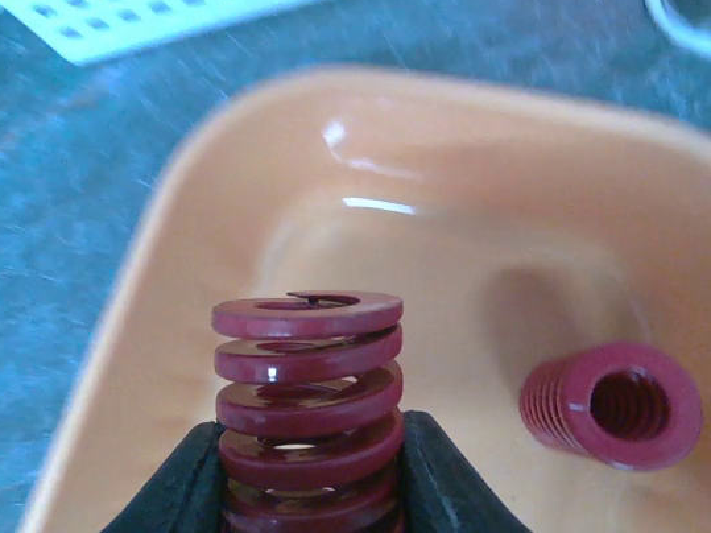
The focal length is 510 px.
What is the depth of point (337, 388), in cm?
7.9
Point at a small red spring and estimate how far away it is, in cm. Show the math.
Location: (309, 414)
Edges: (220, 439), (401, 438)
Size in the image = √((401 − 220)² + (439 − 438)²) = 181 px
Actual size ≈ 2.8 cm
Distance from the camera = focal length × actual size / size in the image = 510 × 2.8 / 181 = 7.9 cm
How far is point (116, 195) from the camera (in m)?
0.226
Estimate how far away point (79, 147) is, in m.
0.236
